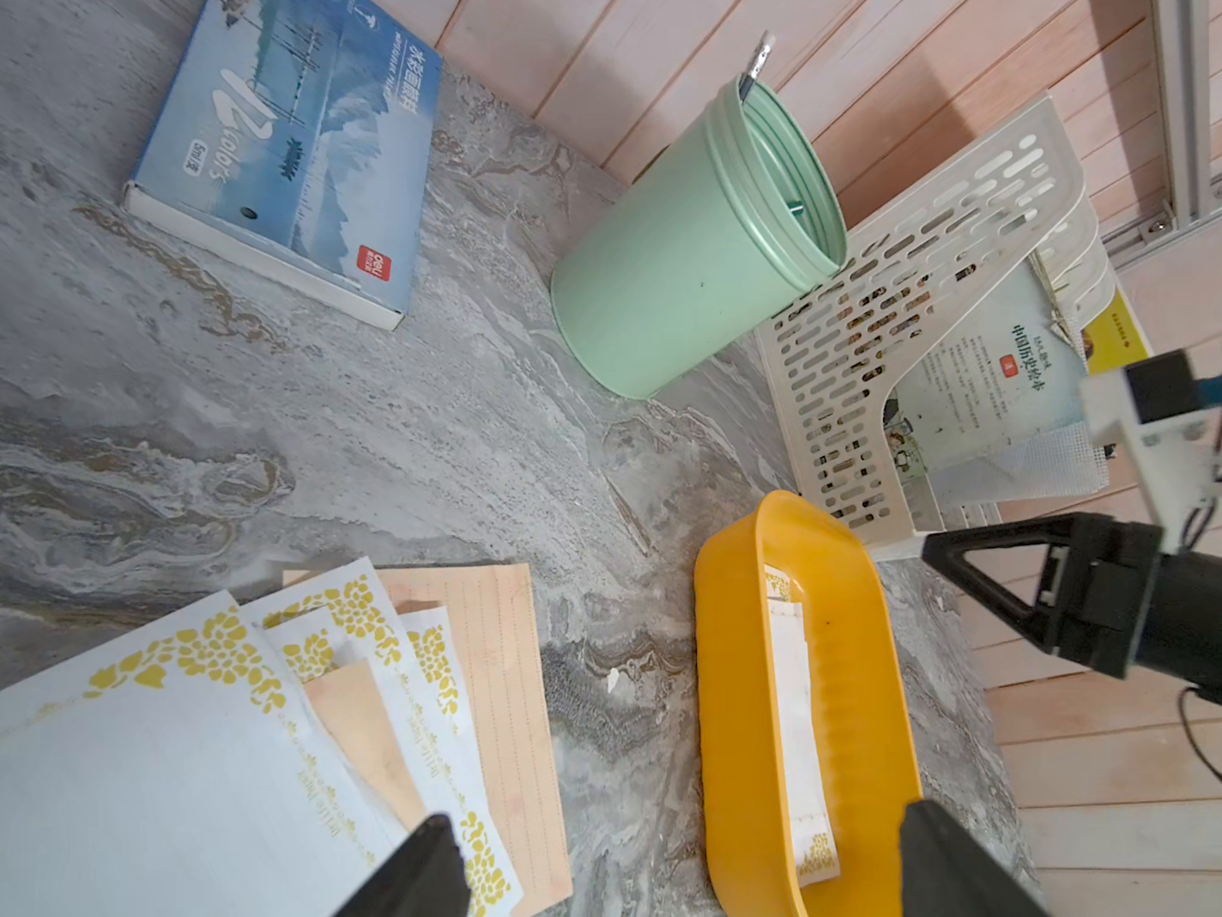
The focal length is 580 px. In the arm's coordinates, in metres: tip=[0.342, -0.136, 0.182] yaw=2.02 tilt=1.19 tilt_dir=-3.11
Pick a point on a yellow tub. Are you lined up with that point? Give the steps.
Yellow tub: pixel (735, 709)
Where the gripper would land if lowered vertically: (342, 855)
Gap right in the picture ≈ 0.165 m
Gap up in the picture ≈ 0.065 m
Picture right, in the arm's axes = (cos(yaw), sin(yaw)) = (cos(2.02), sin(2.02)) = (-0.434, 0.901)
Picture up, in the arm's axes = (-sin(yaw), cos(yaw)) = (-0.901, -0.434)
Move = gap right × picture right + gap up × picture up = 0.165 × (-0.434, 0.901) + 0.065 × (-0.901, -0.434) = (-0.130, 0.120) m
New position = tip + move = (0.342, -0.136) + (-0.130, 0.120) = (0.212, -0.016) m
Length of the move = √((-0.130)² + 0.120²) = 0.177 m
Lined up (within 0.02 m)? 0.177 ≥ 0.02, so no
